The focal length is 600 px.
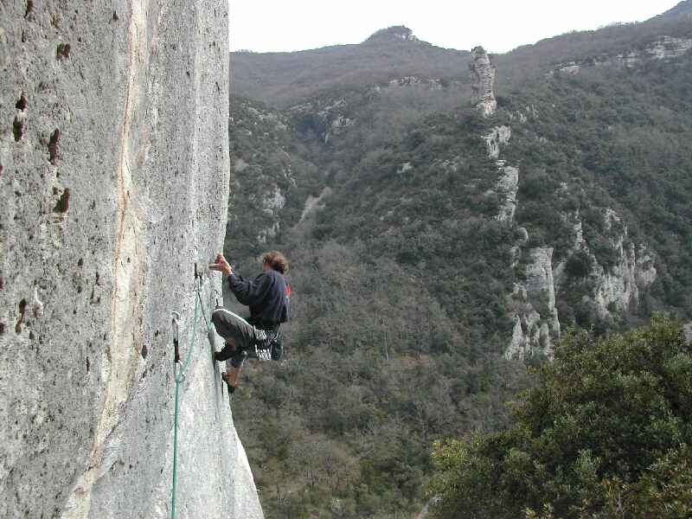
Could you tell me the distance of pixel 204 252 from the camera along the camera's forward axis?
452cm

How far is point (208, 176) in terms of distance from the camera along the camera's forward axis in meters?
4.65

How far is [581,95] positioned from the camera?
52531mm

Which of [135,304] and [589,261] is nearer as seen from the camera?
[135,304]

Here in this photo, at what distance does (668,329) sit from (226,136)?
6302 mm

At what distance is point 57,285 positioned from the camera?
5.95ft

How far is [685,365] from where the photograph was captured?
279 inches

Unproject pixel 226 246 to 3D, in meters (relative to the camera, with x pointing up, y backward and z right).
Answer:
(0.81, -36.12, -7.25)

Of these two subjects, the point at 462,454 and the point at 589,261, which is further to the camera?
the point at 589,261

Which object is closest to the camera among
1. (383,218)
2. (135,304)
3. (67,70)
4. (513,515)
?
(67,70)

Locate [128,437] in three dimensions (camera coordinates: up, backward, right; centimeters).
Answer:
(-81, -272, -99)

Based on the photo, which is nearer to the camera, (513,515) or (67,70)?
(67,70)

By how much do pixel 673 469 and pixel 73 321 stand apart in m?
6.19

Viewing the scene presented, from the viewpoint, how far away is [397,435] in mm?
20406

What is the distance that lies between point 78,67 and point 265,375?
2220 cm

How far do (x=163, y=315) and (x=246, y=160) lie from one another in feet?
149

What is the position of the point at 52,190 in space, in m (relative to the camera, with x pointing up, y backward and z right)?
(0.20, -1.73, -0.85)

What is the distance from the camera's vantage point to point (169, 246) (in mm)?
3197

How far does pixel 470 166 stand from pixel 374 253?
991 cm

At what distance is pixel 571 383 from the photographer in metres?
8.45

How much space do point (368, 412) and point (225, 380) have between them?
16.8 meters

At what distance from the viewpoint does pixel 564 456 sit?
768 centimetres

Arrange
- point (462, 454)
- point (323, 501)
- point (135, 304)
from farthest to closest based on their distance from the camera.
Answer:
point (323, 501), point (462, 454), point (135, 304)
